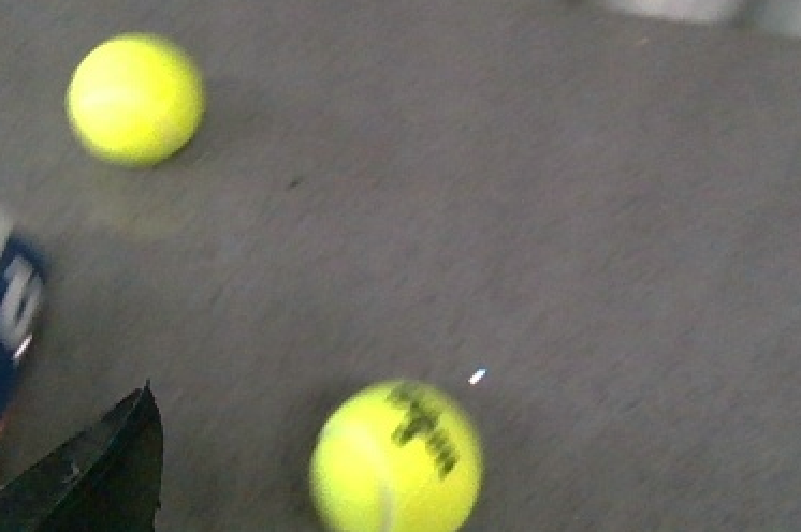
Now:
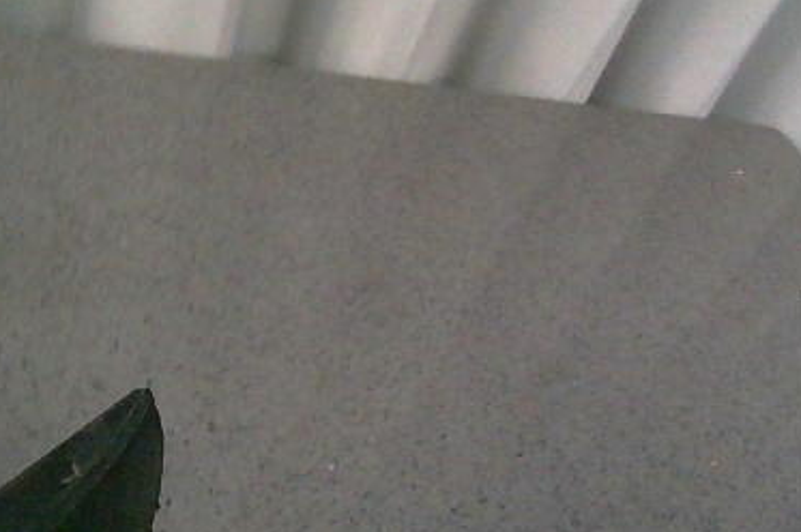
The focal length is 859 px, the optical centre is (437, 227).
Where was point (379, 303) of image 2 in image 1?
[644, 215]
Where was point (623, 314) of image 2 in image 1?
out of view
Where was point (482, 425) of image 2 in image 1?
[727, 327]
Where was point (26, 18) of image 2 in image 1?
out of view
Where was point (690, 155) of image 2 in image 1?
out of view
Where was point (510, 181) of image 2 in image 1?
[783, 119]
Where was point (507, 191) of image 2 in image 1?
[780, 129]
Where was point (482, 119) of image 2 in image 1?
[762, 60]
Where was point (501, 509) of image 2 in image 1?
[735, 397]
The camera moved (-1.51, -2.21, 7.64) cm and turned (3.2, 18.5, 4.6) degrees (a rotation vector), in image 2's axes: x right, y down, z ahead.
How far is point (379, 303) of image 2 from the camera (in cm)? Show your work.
Match in image 1: (644, 215)
Lens distortion: small
With the camera's turn undone = (644, 215) rotated by (-3.2, -18.5, -4.6) degrees = (363, 258)
Disparity in y = 258 - 303 = -45 px
Pixels from centre = 258 - 227 = 31 px
Depth = (focal length · move down - pixels from centre · move ahead) / disparity = (859 · (-2.21) - 31 · 7.64) / (-45) = (-1898.39 - 236.84) / (-45) = -2135.23 / (-45) = 47.4 cm
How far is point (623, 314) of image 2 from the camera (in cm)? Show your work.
Match in image 1: out of view, so can't triangulate
Depth ≈ 54.6 cm
